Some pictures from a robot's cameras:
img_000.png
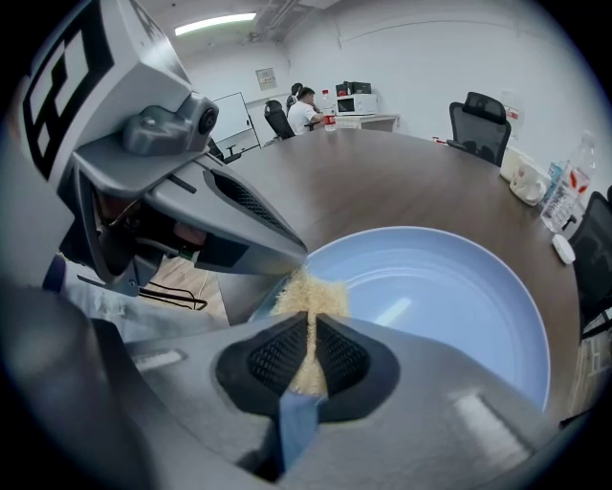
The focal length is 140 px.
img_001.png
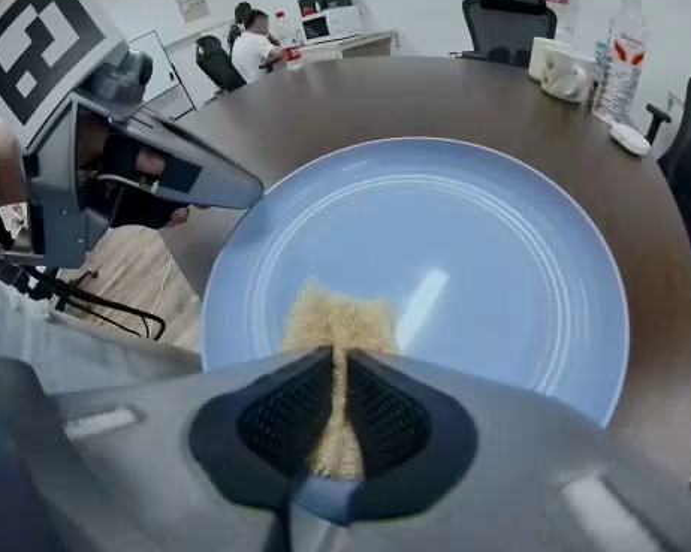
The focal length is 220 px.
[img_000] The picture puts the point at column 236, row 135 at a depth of 117.3 inches.
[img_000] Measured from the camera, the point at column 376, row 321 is 4.3 inches away.
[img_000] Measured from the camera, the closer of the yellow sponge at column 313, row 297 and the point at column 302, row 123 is the yellow sponge at column 313, row 297.
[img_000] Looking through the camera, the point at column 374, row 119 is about 57.1 inches away.
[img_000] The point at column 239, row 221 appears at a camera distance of 2.7 inches.
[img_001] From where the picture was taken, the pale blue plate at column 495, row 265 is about 5.5 inches away.
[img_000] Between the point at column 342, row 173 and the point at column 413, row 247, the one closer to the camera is the point at column 413, row 247.
